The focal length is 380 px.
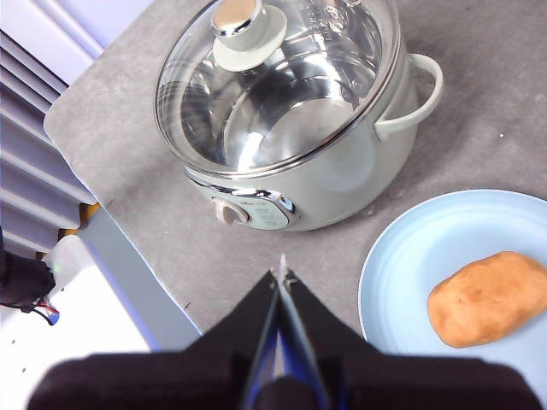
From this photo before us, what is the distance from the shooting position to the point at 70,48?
1.201 meters

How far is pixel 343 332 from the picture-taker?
0.288ft

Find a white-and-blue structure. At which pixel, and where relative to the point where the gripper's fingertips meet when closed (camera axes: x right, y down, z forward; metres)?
(93,282), offset (-0.259, 0.083, 0.405)

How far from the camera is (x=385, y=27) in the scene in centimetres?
33.0

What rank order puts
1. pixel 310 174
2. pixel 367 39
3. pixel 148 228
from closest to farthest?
pixel 310 174 → pixel 367 39 → pixel 148 228

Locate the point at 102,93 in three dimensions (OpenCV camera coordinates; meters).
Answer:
(-0.318, -0.197, 0.691)

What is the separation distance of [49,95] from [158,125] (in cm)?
113.0

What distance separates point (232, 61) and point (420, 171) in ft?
0.719

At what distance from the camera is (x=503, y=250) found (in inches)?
13.13

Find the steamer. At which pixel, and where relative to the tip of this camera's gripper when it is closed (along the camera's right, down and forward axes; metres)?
[341,172], offset (0.052, -0.053, 0.192)

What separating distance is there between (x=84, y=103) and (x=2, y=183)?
918 mm

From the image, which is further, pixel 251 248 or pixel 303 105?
pixel 303 105

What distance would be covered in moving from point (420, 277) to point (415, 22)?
0.331 meters

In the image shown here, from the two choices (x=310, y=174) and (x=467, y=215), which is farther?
(x=467, y=215)

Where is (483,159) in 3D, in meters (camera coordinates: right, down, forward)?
(0.199, -0.044, 0.380)

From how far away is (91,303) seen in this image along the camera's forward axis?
520 millimetres

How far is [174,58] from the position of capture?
1.293 feet

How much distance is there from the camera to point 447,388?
53 mm

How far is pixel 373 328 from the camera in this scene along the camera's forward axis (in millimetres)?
337
